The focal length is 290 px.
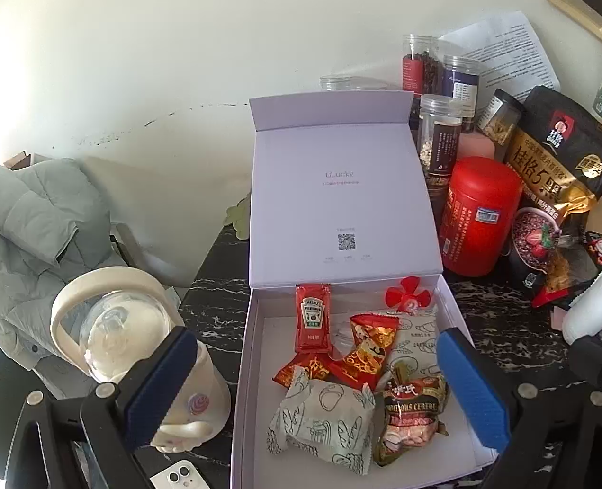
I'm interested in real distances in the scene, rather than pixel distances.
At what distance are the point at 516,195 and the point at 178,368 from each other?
0.38 m

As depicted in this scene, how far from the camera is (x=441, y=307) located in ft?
1.00

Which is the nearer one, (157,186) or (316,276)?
(316,276)

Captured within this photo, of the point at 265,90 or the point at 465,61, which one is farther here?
the point at 265,90

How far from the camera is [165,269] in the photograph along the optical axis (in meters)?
0.85

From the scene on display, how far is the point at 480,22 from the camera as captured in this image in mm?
304

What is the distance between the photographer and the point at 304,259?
0.33m

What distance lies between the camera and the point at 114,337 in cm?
15.3

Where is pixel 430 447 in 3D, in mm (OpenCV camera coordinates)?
(120, 196, 209)

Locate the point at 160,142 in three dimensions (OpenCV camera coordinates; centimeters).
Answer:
(-31.9, -22.8, 57.4)

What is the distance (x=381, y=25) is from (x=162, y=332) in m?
0.51

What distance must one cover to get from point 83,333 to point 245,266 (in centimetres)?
29.4

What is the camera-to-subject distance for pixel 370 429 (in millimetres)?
208

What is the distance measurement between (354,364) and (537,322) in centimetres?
27.4

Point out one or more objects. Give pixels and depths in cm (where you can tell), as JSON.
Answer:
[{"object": "white phone", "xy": [187, 488]}, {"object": "red fan-shaped toy", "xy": [408, 298], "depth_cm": 29.6}, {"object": "black oat bag", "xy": [559, 161], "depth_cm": 25.0}, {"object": "cream kettle", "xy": [138, 355]}, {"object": "white patterned bun packet", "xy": [322, 422], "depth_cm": 20.6}, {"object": "ketchup sachet", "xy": [311, 317], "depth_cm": 29.8}]

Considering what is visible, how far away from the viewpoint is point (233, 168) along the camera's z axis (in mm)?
592

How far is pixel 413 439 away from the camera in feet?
0.60

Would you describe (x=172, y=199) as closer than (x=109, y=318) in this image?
No
